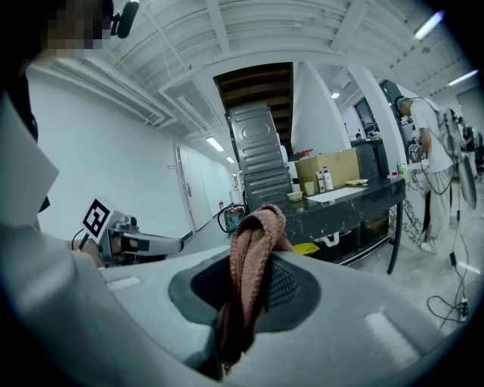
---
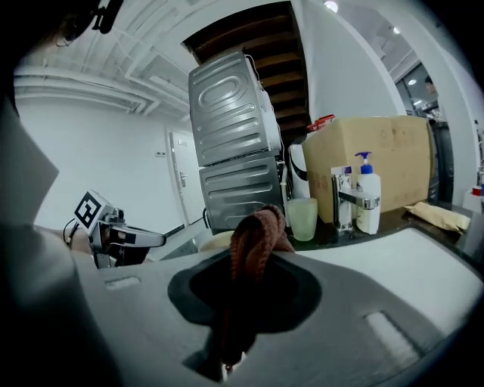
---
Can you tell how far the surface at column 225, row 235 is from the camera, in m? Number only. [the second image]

0.28

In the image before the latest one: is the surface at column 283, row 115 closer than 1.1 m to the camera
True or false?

false

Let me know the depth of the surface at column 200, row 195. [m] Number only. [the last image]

2.68

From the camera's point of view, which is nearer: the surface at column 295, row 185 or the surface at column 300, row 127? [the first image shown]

surface at column 295, row 185

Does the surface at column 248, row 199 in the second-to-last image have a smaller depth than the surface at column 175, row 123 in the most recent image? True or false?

true

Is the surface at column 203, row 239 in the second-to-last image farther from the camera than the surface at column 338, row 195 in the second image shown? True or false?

true

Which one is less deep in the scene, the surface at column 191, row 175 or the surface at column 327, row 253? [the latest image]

surface at column 327, row 253

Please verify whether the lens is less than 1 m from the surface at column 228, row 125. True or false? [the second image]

true

